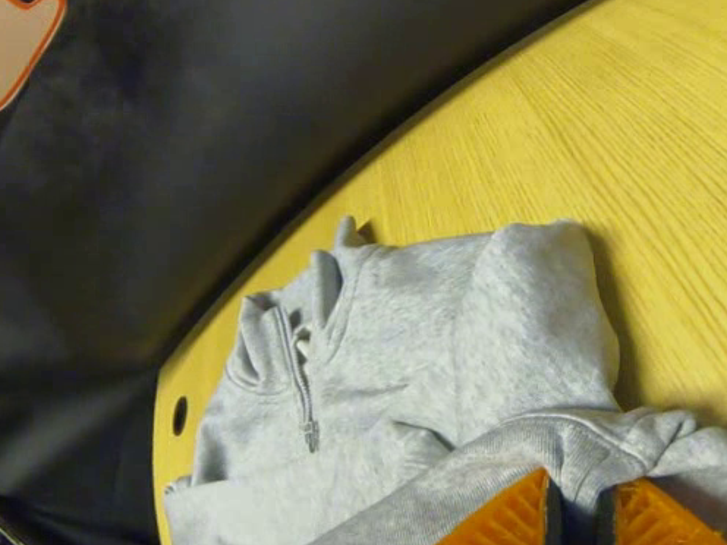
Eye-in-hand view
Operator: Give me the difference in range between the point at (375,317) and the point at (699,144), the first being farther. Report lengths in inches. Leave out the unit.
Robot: 3.5
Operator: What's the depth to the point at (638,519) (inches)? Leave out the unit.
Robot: 3.5
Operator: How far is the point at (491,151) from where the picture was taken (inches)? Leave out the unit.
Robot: 12.7
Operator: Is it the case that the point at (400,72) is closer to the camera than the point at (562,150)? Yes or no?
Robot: No
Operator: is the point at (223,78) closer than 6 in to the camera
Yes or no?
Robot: No
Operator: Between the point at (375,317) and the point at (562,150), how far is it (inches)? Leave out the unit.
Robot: 6.5
